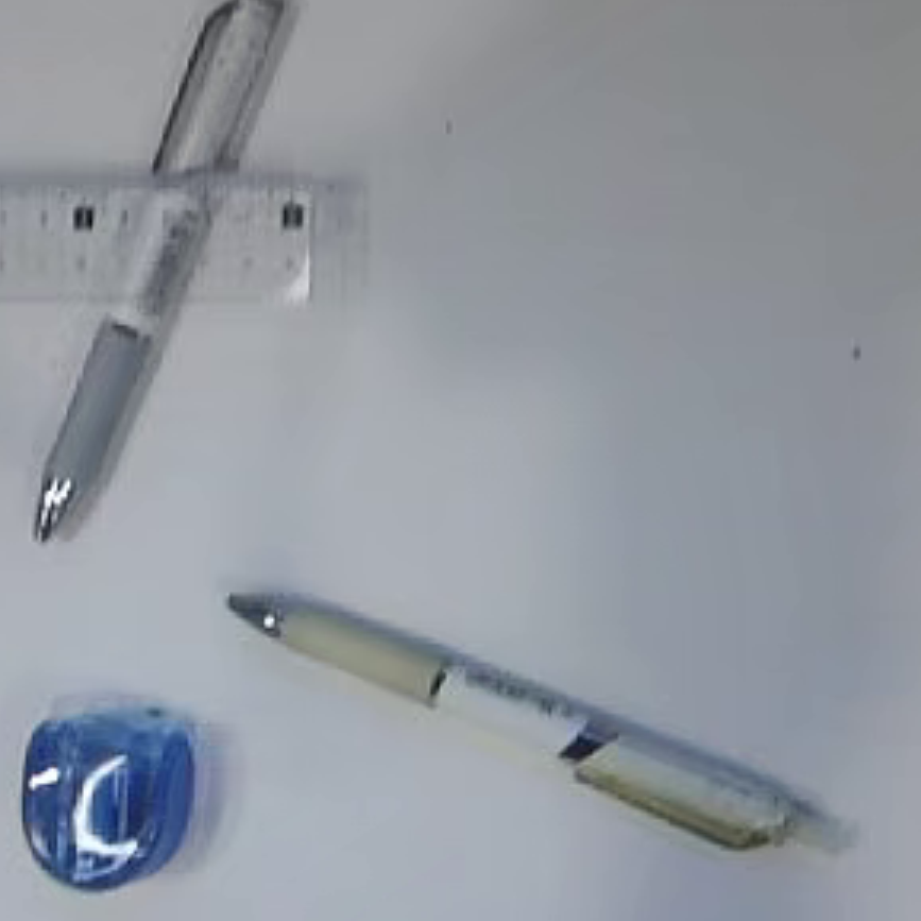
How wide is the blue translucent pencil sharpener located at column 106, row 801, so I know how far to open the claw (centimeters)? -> ~3.9 centimeters.
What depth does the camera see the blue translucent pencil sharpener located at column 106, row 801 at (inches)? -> ~14.1 inches.
